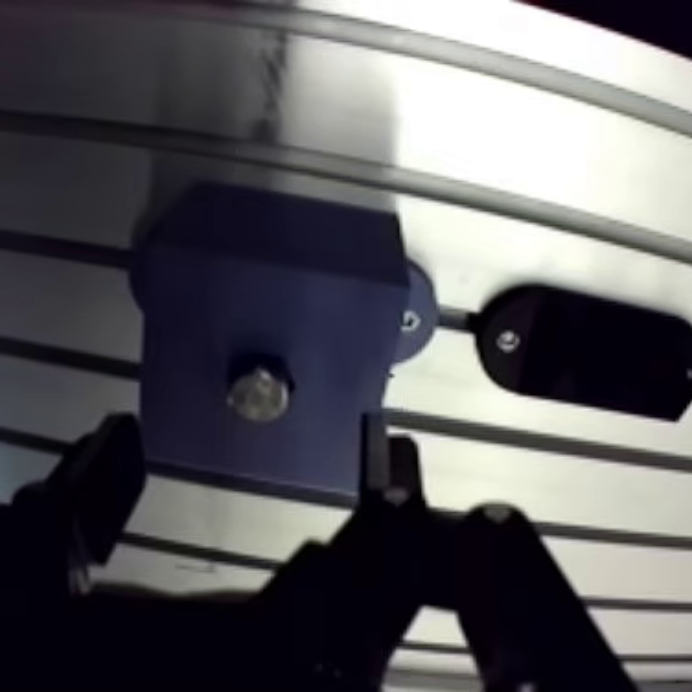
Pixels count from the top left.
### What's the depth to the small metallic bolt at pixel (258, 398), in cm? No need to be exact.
20 centimetres.

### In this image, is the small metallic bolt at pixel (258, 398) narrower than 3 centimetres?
Yes.

